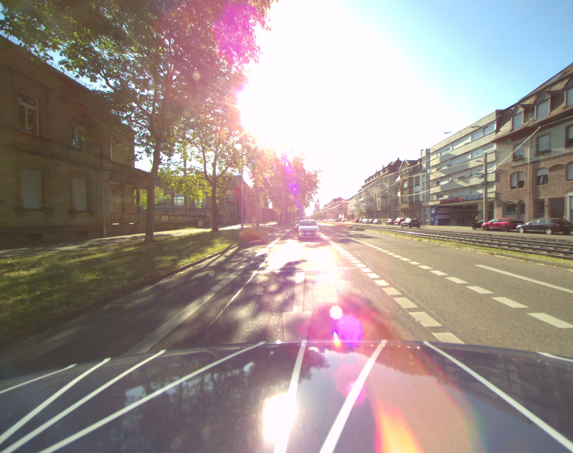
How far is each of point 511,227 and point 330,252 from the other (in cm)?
2468

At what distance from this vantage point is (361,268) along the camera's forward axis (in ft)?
24.9

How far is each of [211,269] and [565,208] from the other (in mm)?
33411

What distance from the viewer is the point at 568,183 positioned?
828 inches

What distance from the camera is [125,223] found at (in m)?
19.6

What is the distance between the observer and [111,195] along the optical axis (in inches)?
826

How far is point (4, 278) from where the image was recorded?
6.62 metres

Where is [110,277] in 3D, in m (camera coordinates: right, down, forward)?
(-4.83, 1.40, 6.98)

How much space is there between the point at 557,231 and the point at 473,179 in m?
18.0

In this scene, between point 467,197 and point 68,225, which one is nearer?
point 68,225

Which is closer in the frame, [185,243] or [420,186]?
[185,243]

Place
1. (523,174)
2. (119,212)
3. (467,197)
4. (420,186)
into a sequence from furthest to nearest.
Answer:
(420,186) → (467,197) → (523,174) → (119,212)

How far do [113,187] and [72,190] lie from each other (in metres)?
5.73

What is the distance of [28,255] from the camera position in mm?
10223

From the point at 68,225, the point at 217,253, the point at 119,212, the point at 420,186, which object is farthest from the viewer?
the point at 420,186

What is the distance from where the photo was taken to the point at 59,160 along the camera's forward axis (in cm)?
1427

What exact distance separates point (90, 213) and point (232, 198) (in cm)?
3440

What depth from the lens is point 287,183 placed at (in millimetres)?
55967

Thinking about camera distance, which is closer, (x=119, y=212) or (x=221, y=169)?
(x=119, y=212)

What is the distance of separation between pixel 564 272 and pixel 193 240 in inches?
669

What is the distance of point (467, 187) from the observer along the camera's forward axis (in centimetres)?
3563

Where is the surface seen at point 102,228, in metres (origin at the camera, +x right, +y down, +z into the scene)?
(-12.46, 0.14, 17.22)

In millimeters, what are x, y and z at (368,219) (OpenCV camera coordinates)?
(28089, -2400, 77608)
